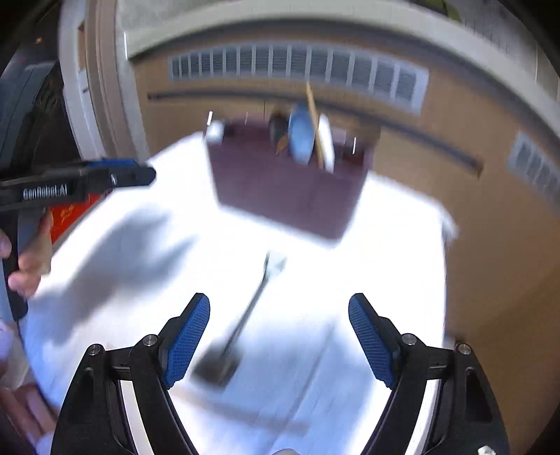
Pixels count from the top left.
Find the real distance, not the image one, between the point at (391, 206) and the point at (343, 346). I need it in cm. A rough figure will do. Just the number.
24
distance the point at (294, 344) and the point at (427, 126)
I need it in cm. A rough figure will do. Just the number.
37
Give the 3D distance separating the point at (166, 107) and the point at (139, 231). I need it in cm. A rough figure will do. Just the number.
46
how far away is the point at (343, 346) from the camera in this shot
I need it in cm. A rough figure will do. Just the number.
18
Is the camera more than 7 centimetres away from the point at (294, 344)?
Yes.
